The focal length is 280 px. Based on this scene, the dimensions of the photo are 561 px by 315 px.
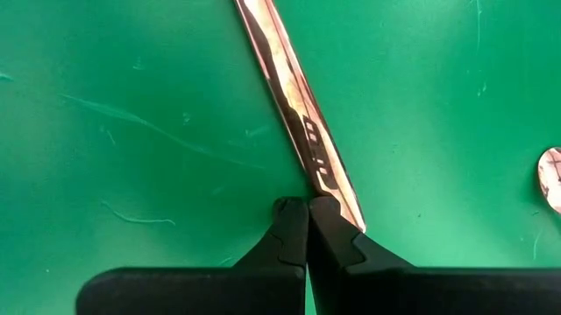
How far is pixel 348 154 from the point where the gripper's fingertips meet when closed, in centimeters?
2.6

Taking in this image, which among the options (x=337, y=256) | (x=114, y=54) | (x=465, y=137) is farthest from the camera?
(x=465, y=137)

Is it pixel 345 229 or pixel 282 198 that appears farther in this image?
pixel 282 198

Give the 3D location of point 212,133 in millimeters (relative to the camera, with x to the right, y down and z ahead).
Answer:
(-23, -9, 94)

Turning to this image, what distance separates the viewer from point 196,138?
0.09 metres

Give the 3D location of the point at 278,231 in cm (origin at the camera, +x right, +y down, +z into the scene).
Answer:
(-0.1, 1.9, 7.4)

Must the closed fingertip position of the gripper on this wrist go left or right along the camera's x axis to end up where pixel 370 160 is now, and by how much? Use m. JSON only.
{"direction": "right", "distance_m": 0.024}

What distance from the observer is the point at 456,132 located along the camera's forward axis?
0.400 ft

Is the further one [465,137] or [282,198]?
[465,137]

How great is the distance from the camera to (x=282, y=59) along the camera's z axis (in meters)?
0.09

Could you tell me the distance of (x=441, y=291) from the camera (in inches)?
1.40

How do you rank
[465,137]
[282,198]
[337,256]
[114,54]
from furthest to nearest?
[465,137]
[282,198]
[114,54]
[337,256]

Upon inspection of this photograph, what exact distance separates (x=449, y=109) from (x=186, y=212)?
0.11 m

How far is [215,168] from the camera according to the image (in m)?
0.10

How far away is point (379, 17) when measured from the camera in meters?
0.10

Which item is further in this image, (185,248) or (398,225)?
(398,225)

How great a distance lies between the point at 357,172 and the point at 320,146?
0.063 ft

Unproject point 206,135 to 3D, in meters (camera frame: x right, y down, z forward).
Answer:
(-0.025, -0.008, 0.094)

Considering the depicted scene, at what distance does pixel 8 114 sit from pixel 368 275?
103mm

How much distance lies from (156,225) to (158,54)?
5.6 centimetres

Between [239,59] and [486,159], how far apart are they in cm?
12.1

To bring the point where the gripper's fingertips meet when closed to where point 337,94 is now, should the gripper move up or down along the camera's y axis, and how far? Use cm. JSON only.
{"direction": "up", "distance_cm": 4.2}

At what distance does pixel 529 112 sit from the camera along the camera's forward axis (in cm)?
13.4

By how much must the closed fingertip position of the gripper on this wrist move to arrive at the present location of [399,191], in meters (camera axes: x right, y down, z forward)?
(0.039, -0.006, 0.009)

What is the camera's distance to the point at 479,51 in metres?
0.12

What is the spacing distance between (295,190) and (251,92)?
0.127ft

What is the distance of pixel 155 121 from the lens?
9.0cm
